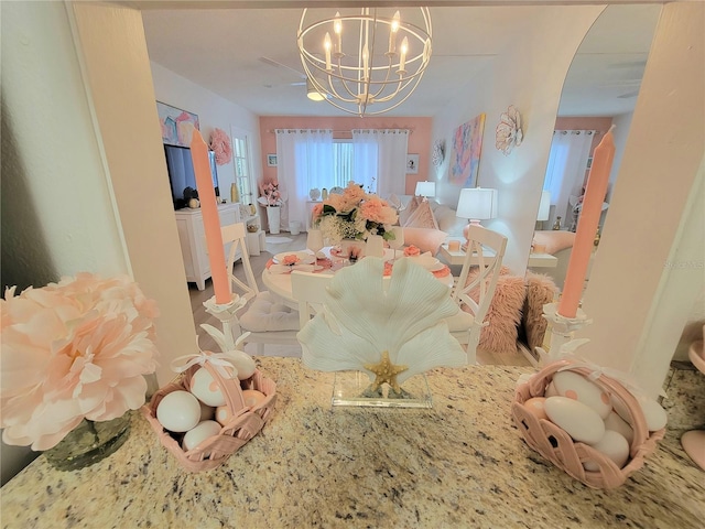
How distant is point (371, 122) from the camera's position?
5.66 m

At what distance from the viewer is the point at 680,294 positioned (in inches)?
16.9

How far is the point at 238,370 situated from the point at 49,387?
0.21 m

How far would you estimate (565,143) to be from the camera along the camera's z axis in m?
1.60

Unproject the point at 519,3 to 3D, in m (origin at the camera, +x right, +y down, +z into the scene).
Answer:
(0.23, -0.36, 0.40)

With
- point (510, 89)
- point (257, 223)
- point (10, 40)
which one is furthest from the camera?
point (257, 223)

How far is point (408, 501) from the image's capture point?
1.17 feet

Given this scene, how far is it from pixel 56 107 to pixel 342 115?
5.75 meters

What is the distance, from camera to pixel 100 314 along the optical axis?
347mm

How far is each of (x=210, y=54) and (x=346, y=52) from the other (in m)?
1.27

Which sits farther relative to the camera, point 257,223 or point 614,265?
point 257,223

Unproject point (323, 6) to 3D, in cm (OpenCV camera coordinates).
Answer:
(-4, -39, 43)

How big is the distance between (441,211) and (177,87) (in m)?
3.35

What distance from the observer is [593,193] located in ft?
1.25

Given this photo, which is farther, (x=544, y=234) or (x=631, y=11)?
(x=544, y=234)

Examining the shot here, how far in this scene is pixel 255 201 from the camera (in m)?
5.57

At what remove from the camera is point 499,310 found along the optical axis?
1.87 m

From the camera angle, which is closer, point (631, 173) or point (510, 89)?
point (631, 173)

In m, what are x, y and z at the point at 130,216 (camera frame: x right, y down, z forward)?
(-0.36, -0.08, 0.46)

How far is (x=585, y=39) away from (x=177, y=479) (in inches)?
88.4

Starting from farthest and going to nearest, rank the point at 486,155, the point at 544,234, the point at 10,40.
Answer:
1. the point at 486,155
2. the point at 544,234
3. the point at 10,40

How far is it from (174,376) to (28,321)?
30 cm

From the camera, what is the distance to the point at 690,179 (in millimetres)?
395
